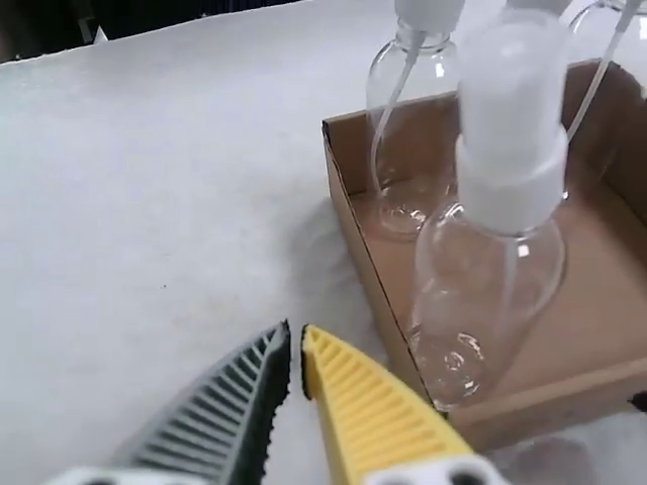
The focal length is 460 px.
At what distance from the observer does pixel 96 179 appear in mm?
285

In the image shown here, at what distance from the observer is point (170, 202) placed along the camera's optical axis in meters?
0.268

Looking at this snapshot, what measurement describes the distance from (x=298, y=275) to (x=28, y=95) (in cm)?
27.2

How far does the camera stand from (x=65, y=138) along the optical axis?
311 millimetres

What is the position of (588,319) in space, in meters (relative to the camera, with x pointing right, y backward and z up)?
(0.118, -0.204, -0.035)

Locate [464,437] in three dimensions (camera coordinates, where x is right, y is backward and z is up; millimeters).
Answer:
(45, -148, -63)

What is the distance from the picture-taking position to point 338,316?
215mm

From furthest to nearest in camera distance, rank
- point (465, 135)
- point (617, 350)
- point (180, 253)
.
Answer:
point (180, 253), point (617, 350), point (465, 135)

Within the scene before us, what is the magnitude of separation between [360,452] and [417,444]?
1.0 cm

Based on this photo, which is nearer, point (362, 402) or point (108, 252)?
point (362, 402)

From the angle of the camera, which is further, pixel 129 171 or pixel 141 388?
pixel 129 171

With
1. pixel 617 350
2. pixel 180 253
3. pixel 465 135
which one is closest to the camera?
pixel 465 135

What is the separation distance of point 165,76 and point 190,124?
0.221ft

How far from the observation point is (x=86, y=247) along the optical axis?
9.89 inches

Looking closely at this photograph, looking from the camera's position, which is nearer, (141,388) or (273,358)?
(273,358)

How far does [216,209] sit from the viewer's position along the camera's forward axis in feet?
0.862

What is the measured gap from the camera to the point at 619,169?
0.784ft

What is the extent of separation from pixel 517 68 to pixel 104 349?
0.677 ft

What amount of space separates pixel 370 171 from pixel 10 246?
8.02 inches

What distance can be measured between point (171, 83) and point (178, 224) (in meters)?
0.143

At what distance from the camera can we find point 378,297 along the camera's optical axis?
0.182 meters

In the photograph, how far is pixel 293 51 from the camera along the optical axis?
36.0cm

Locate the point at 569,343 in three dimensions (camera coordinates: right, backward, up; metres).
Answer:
(0.106, -0.198, -0.044)
